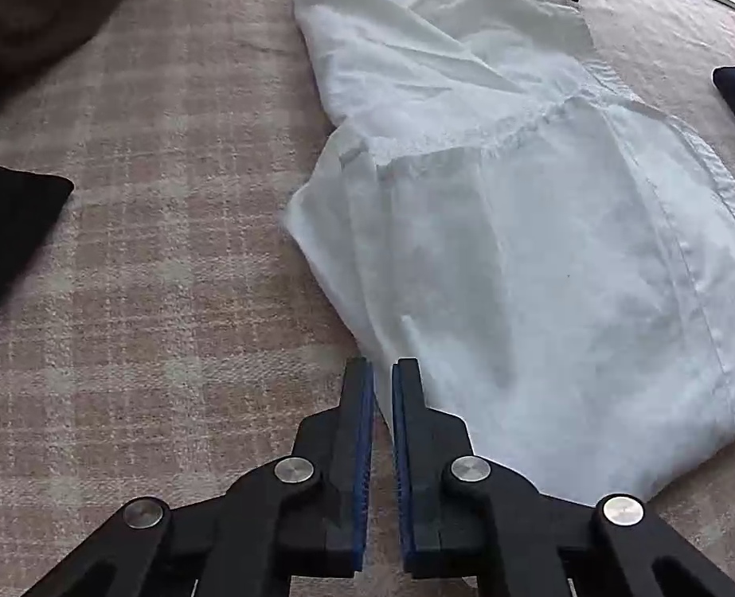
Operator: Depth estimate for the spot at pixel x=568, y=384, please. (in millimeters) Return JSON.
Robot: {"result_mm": 148}
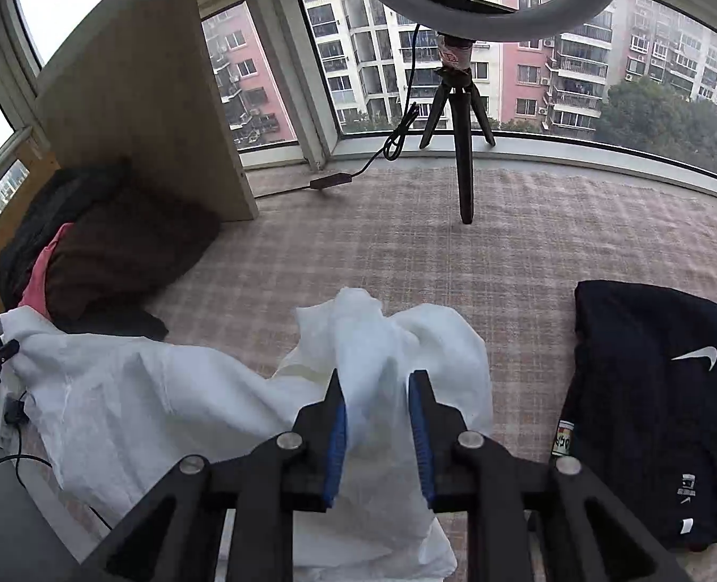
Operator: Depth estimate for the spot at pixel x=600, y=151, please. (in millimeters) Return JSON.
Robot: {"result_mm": 383}
